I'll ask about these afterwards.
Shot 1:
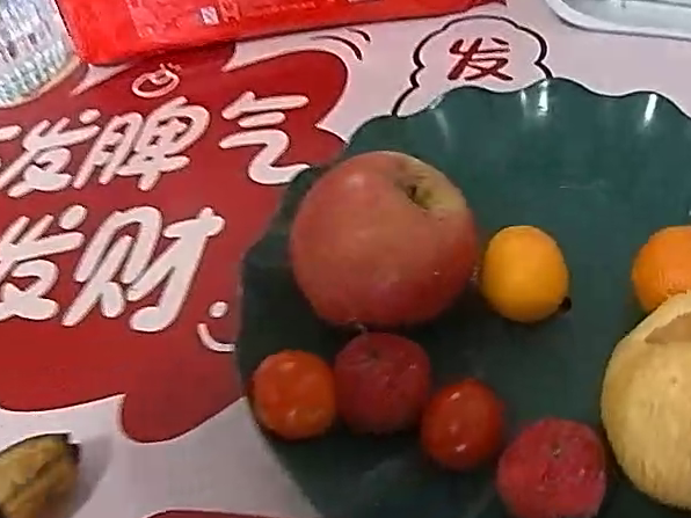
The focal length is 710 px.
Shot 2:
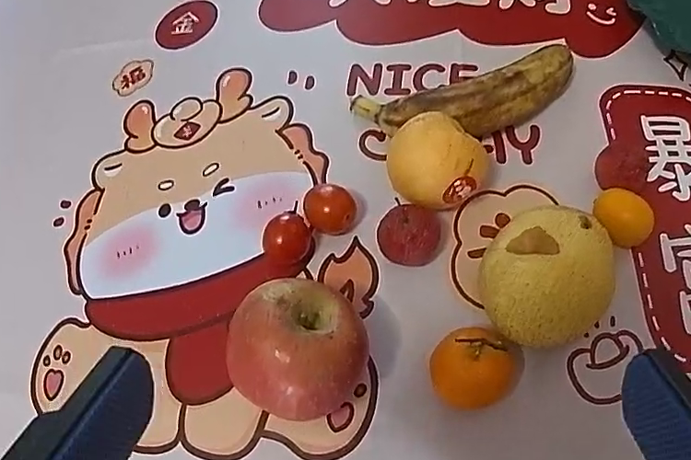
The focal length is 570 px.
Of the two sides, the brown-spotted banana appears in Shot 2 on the right.
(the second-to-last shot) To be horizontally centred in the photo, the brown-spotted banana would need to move right.
